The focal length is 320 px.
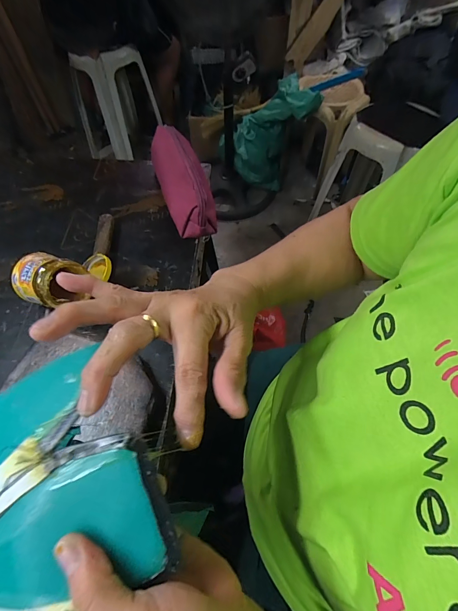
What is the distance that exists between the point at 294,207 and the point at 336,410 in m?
1.438

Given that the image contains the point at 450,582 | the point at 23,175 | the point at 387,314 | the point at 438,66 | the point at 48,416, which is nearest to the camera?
the point at 450,582

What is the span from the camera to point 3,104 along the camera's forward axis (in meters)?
1.771

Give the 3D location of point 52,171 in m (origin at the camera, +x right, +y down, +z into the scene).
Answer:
(-0.323, -0.247, 0.585)

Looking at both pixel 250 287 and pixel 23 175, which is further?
pixel 23 175

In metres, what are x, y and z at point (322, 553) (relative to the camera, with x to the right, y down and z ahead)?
(0.069, 0.184, 0.236)

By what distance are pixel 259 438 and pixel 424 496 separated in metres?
0.223

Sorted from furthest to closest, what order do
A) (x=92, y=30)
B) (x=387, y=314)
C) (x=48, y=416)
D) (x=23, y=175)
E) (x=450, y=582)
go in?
(x=92, y=30), (x=23, y=175), (x=387, y=314), (x=48, y=416), (x=450, y=582)

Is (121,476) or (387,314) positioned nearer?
(121,476)

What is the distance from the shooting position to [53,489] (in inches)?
6.95

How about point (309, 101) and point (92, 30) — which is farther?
point (92, 30)

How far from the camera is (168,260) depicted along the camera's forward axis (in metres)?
0.467

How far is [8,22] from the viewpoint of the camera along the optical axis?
1678 mm

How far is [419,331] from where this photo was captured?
7.61 inches

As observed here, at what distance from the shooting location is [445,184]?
19.8 centimetres

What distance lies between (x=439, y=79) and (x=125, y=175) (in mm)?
1234

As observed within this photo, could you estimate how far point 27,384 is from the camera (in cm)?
20.9

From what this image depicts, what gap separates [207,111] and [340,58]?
2.354 ft

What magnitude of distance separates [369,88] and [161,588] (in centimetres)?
158.6

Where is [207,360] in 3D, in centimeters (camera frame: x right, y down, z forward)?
(-1.4, 3.6, 20.9)

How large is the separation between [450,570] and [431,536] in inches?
0.57

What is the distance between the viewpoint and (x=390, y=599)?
175mm

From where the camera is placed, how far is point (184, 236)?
48.4 cm
